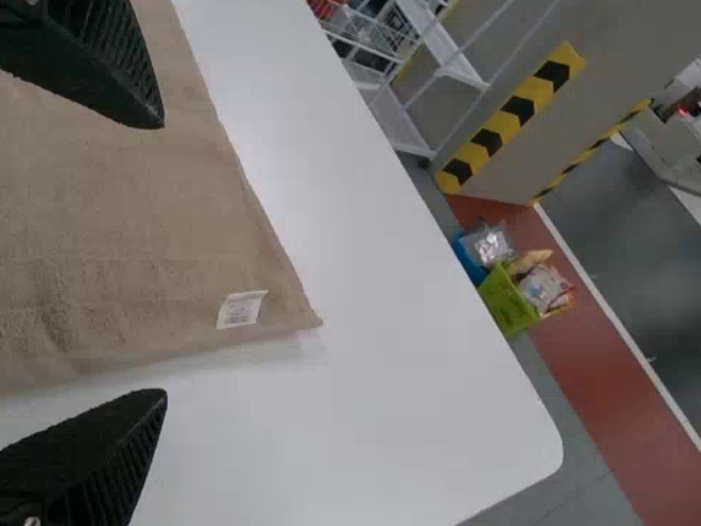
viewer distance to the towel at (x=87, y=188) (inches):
13.7
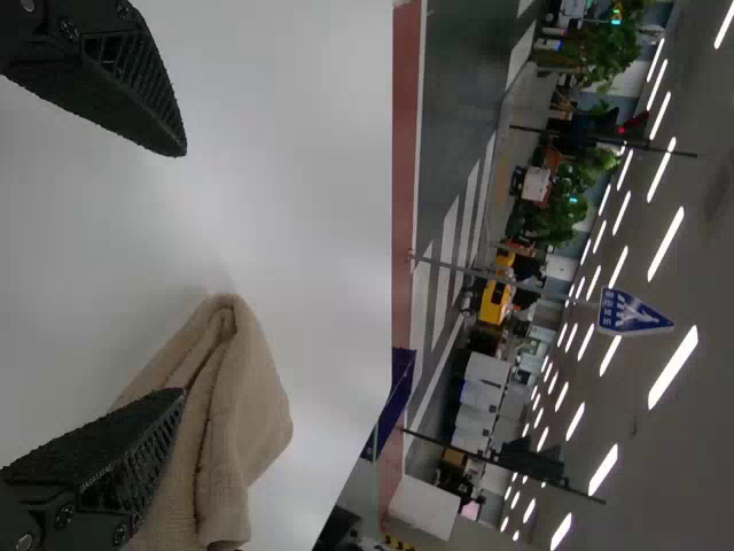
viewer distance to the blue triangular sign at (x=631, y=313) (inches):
124.5
